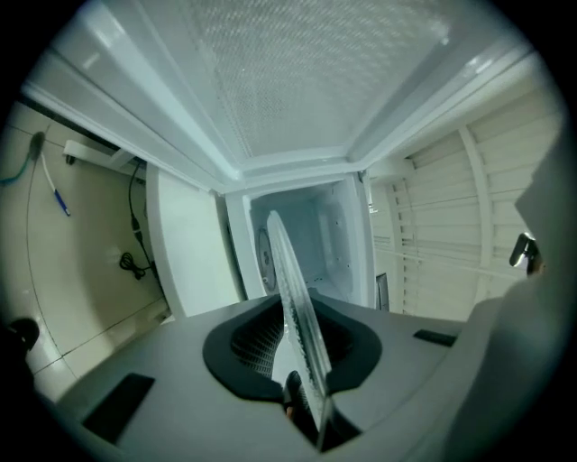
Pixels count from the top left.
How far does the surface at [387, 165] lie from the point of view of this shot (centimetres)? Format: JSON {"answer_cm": 129.0}
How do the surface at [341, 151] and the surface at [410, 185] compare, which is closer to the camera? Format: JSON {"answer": "surface at [341, 151]"}
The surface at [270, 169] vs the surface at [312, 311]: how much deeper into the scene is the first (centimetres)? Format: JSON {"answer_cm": 7.0}
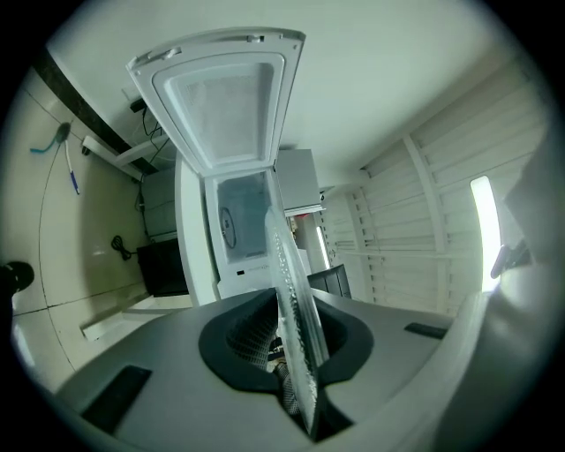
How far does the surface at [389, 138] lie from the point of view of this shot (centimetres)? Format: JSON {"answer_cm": 104.1}
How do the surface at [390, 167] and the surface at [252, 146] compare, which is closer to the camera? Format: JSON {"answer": "surface at [252, 146]"}
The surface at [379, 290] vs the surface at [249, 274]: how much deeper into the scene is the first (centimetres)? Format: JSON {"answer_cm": 160.9}
